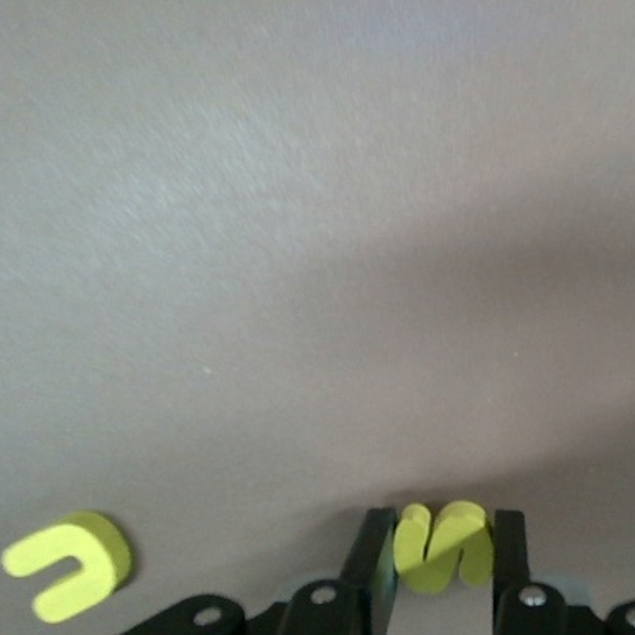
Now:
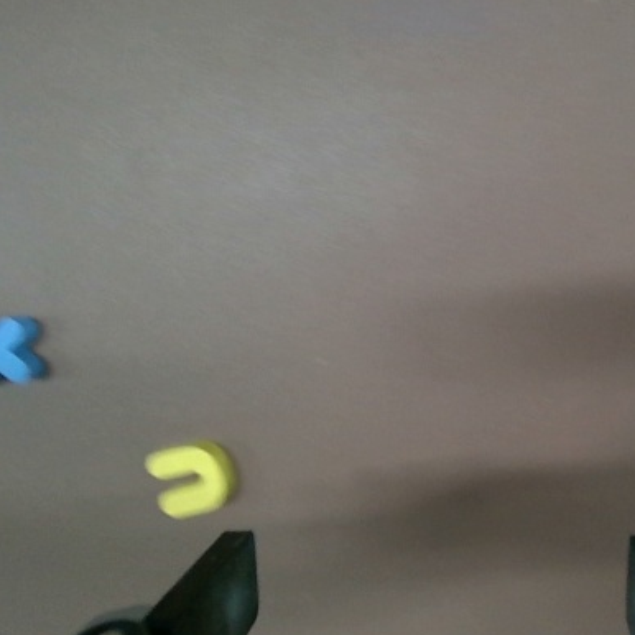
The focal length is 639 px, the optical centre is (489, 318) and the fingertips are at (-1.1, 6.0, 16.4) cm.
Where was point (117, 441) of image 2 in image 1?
out of view
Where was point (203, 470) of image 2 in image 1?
[81, 551]
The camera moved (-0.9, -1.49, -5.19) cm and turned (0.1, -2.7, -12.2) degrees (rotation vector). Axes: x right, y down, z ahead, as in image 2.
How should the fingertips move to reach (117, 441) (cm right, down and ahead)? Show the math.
In image 1: out of view, so can't triangulate
Depth by eye ≈ 22.6 cm
Right of the camera ≈ -13.3 cm
Down from the camera ≈ 4.4 cm
Offset = (right, down, depth) - fingertips = (-13.3, 4.4, 22.6) - (-1.1, 6.0, 16.4) = (-12.2, -1.6, 6.2) cm
Between the fingers? no
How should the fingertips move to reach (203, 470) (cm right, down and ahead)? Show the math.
In image 1: (81, 551)
Lens distortion: small
Without the rotation = (81, 551) rotated by (-0.1, 2.7, 12.2) degrees = (83, 460)
Parallax in x = 83 - 203 = -120 px
Pixels from centre = 83 - 489 = -406 px
Depth = (focal length × move right - pixels from centre × move ahead) / parallax = (639 × (-0.9) - (-406) × (-5.19)) / (-120) = (-575.1 - 2107.14) / (-120) = -2682.24 / (-120) = 22.4 cm
Right of the camera = (x - centre x) × depth / focal length = (203 - 489) × 22.4 / 639 = -10.0 cm
Down from the camera = (y - centre y) × depth / focal length = (470 - 318) × 22.4 / 639 = 5.3 cm
Offset = (right, down, depth) - fingertips = (-10.0, 5.3, 22.4) - (-1.1, 6.0, 16.4) = (-8.9, -0.7, 6.0) cm
Between the fingers? no
